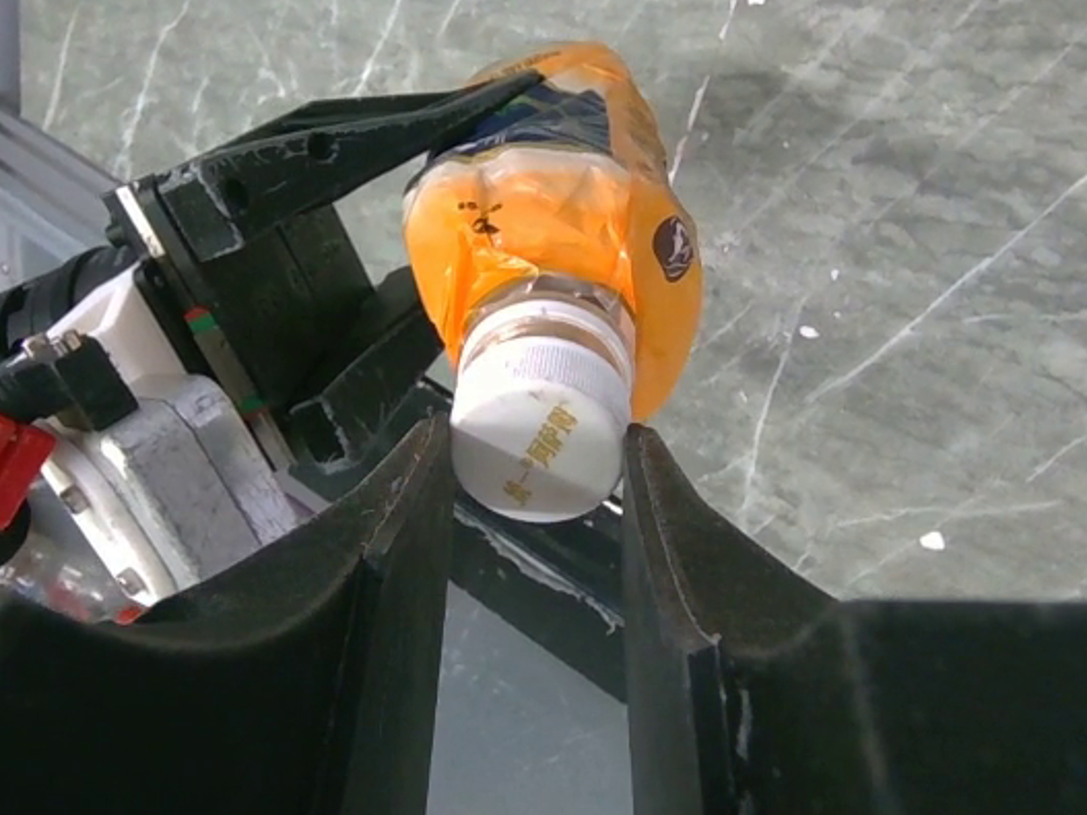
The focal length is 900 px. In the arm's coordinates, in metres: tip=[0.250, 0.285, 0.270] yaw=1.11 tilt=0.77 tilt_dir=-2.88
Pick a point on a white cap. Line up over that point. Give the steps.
White cap: pixel (543, 393)
Going straight down, the gripper lands at: (540, 438)
Error right in the picture ~ 0.002 m
Error up in the picture ~ 0.010 m
Picture right, in the arm's axes = (cos(yaw), sin(yaw)) = (cos(1.11), sin(1.11)) = (0.445, 0.896)
Picture up, in the arm's axes = (-sin(yaw), cos(yaw)) = (-0.896, 0.445)
Move = error right * picture right + error up * picture up = 0.002 * (0.445, 0.896) + 0.010 * (-0.896, 0.445) = (-0.008, 0.006) m
Target = tip + move = (0.250, 0.285) + (-0.008, 0.006) = (0.242, 0.291) m
Length of the move = sqrt((-0.008)**2 + 0.006**2) = 0.010 m
Lined up before the move (within 0.02 m)? 0.010 < 0.02, so yes
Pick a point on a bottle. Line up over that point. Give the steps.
Bottle: pixel (549, 232)
Going straight down, the gripper lands at: (540, 438)
Error right in the picture ~ -0.016 m
Error up in the picture ~ 0.029 m
Picture right, in the arm's axes = (cos(yaw), sin(yaw)) = (cos(1.11), sin(1.11)) = (0.445, 0.896)
Picture up, in the arm's axes = (-sin(yaw), cos(yaw)) = (-0.896, 0.445)
Move = error right * picture right + error up * picture up = -0.016 * (0.445, 0.896) + 0.029 * (-0.896, 0.445) = (-0.033, -0.001) m
Target = tip + move = (0.250, 0.285) + (-0.033, -0.001) = (0.217, 0.284) m
Length of the move = sqrt((-0.033)**2 + (-0.001)**2) = 0.033 m
Lined up before the move (within 0.02 m)? 0.033 >= 0.02, so no
